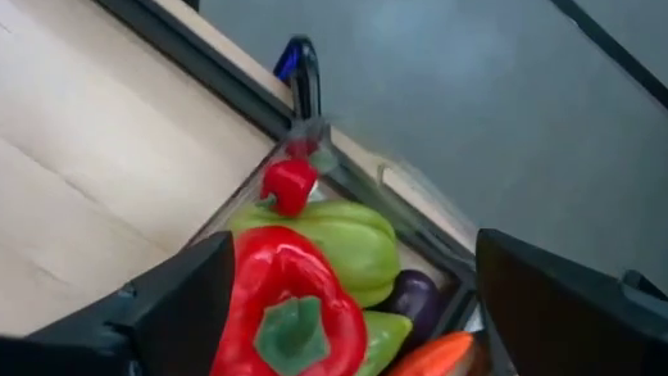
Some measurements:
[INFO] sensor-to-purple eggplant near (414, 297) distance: 0.28 m
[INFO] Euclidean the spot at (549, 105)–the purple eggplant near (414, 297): 1.37 m
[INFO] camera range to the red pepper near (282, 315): 0.16 m
